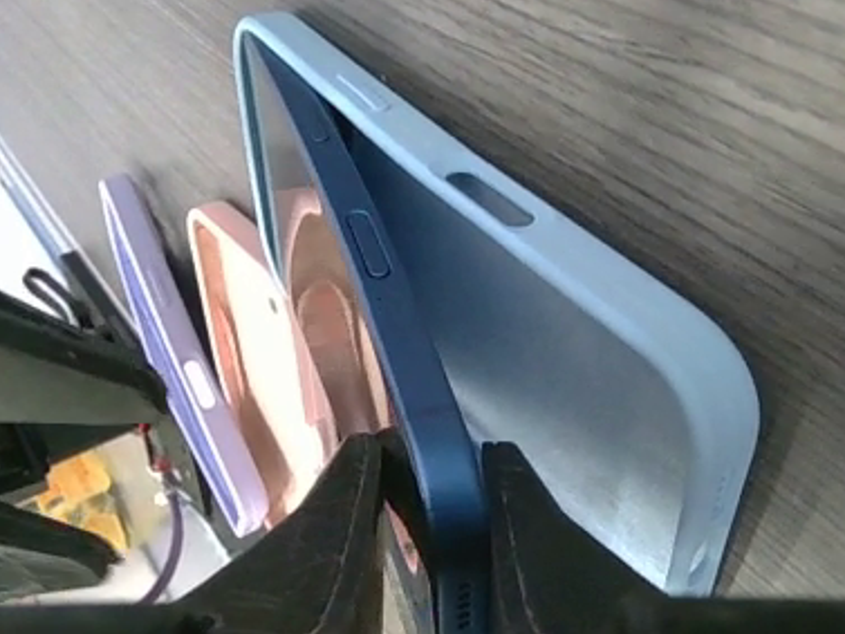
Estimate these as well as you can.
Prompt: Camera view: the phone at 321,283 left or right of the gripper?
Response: Left, no doubt.

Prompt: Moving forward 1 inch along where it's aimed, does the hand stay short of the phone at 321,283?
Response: yes

